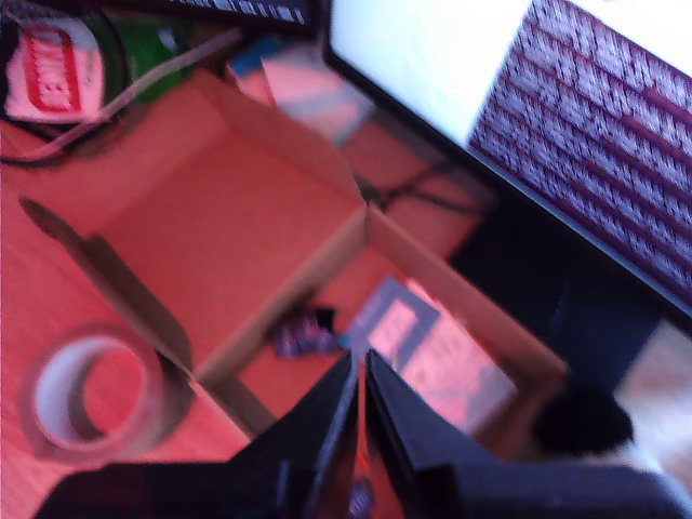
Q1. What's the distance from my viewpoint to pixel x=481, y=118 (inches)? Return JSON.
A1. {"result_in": 13.0}

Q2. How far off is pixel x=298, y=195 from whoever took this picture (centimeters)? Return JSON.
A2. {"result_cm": 44.7}

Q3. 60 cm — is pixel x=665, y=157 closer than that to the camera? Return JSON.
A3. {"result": true}

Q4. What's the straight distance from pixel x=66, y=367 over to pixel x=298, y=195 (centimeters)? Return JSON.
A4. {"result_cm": 23.5}

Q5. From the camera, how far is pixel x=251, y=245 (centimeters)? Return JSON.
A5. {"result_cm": 42.5}

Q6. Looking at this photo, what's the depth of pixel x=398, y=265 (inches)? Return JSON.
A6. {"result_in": 18.4}

